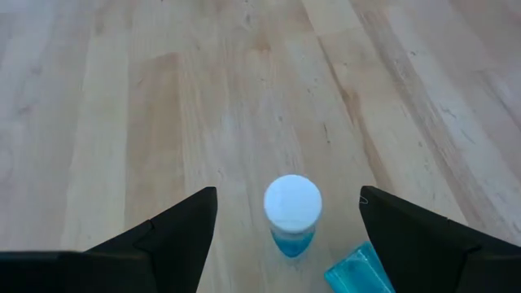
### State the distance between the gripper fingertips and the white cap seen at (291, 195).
The white cap seen at (291, 195) is 6 millimeters away.

